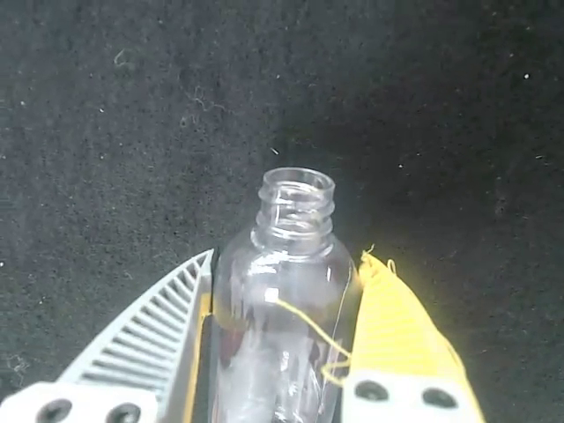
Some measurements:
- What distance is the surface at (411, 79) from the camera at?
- It's roughly 0.130 meters from the lens.
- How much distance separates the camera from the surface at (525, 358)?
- 0.167 meters or so.
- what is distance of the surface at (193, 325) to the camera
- It's roughly 0.099 meters from the lens.
